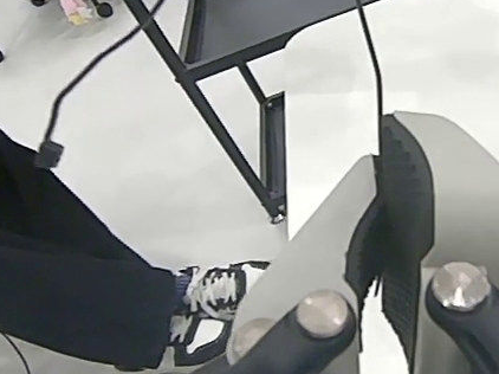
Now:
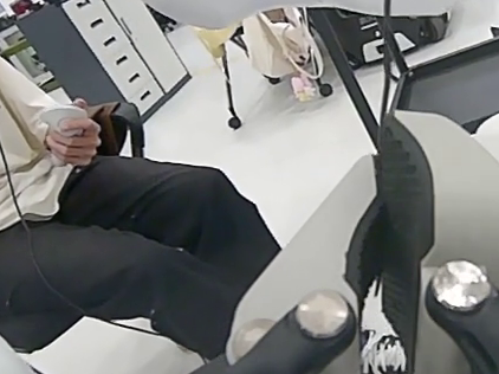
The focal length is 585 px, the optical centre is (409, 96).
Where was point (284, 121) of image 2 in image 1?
[58, 49]
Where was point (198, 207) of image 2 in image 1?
out of view
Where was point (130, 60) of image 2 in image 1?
out of view
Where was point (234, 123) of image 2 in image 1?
out of view
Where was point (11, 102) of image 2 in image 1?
out of view
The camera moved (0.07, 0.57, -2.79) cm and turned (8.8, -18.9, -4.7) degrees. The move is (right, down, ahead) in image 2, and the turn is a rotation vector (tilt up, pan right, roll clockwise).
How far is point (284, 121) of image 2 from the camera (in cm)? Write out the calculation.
In image 1: (58, 49)
Lens distortion: small
Corrected for the turn = (58, 49) rotated by (-8.8, 18.9, 4.7) degrees = (285, 122)
Disparity in x = 285 - 284 = 1 px, too small to triangulate
Depth ≈ 222.2 cm
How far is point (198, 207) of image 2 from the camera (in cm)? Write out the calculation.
In image 1: out of view, so can't triangulate
Depth ≈ 92.4 cm
